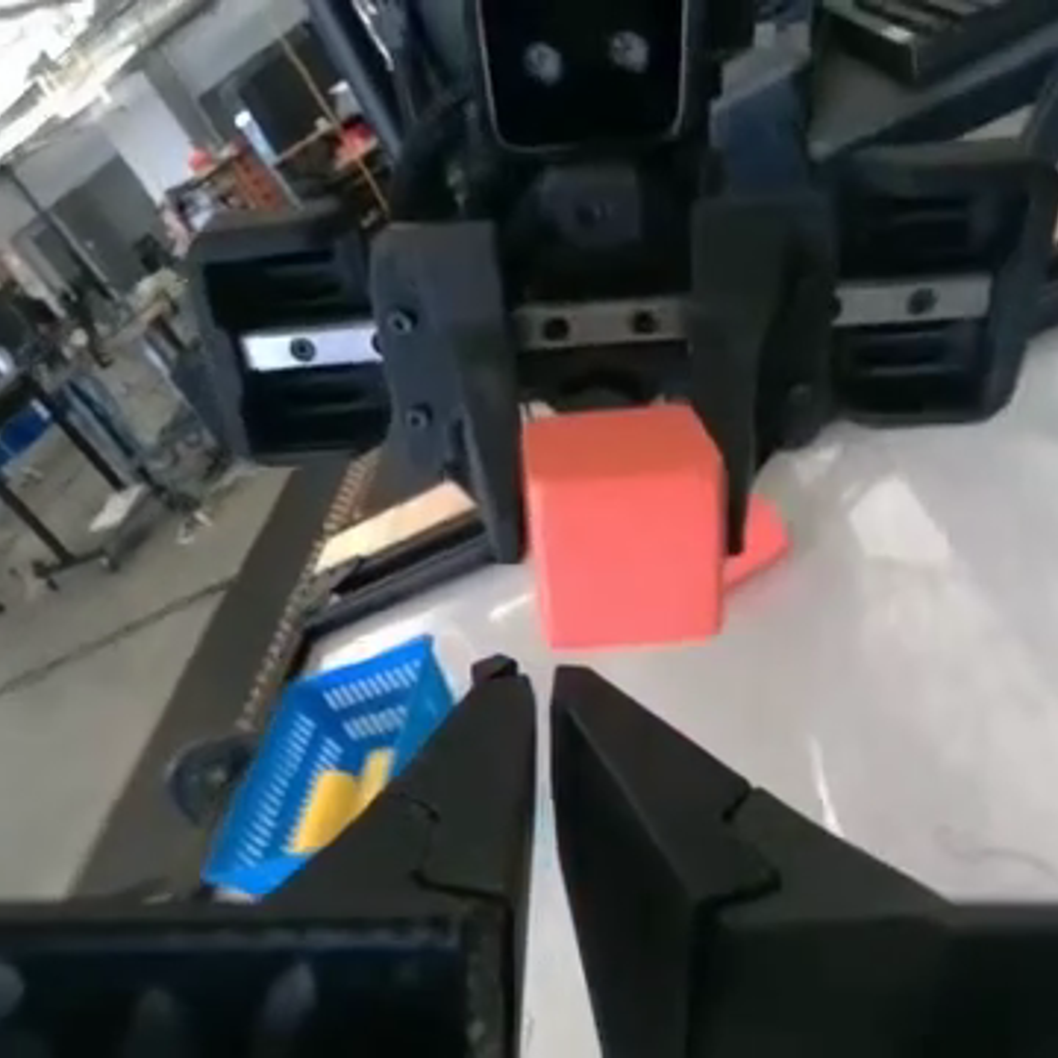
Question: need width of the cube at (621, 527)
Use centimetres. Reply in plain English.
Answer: A grasp on the cube at (621, 527) requires a jaw opening of about 2.9 centimetres.

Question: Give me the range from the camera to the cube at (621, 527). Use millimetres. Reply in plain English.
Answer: Seen from the camera, the cube at (621, 527) lies at a depth of 146 millimetres.

